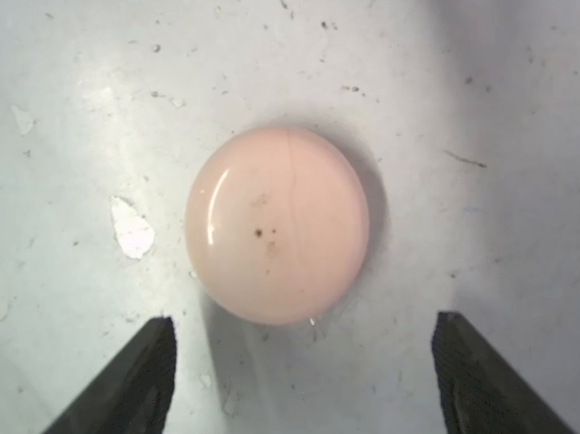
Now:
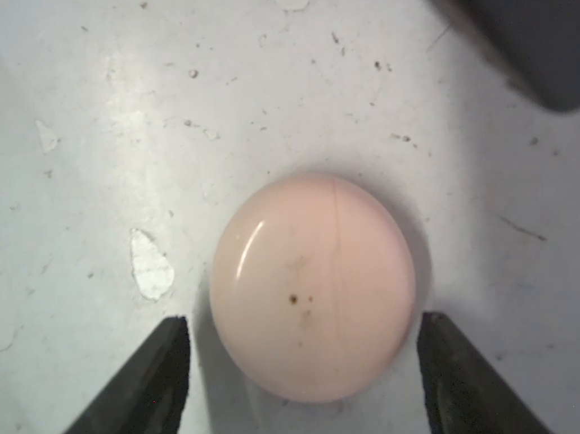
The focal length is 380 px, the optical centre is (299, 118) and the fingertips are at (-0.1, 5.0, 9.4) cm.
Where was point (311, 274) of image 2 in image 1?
[272, 209]
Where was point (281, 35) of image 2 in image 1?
[234, 6]
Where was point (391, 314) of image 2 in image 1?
[347, 236]
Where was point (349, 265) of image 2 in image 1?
[305, 197]
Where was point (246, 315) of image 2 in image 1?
[219, 254]
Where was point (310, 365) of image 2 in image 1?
[278, 289]
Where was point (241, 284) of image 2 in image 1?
[212, 228]
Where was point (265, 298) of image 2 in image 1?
[234, 236]
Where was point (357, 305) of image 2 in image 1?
[315, 231]
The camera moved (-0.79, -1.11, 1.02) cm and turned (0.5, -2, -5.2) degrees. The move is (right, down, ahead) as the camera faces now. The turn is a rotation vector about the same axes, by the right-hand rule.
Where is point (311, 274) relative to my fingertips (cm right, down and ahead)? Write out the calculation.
In image 1: (272, 209)
Lens distortion: small
Without the rotation = (272, 209) rotated by (-0.5, 2, 5.2) degrees = (277, 210)
Disparity in y = 210 - 274 = -64 px
Pixels from centre = 210 - 118 = 92 px
Depth = (focal length * move down - pixels from centre * move ahead) / disparity = (380 * (-1.11) - 92 * 1.02) / (-64) = (-421.8 - 93.84) / (-64) = -515.64 / (-64) = 8.1 cm
Right of the camera ~ 0.2 cm
Down from the camera ~ 3.1 cm
From the fingertips = (right, down, depth) - fingertips = (0.2, 3.1, 8.1) - (-0.1, 5.0, 9.4) = (0.3, -1.9, -1.3) cm
If I closed now, would that point be between the fingertips? no
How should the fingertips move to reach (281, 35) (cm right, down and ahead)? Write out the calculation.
In image 1: (234, 6)
Lens distortion: small, but non-square pixels can throw off triangulation
Depth ~ 10.8 cm
Right of the camera ~ -0.5 cm
Down from the camera ~ -2.2 cm
From the fingertips = (right, down, depth) - fingertips = (-0.5, -2.2, 10.8) - (-0.1, 5.0, 9.4) = (-0.4, -7.2, 1.4) cm
If I closed now, would that point be between the fingertips? no
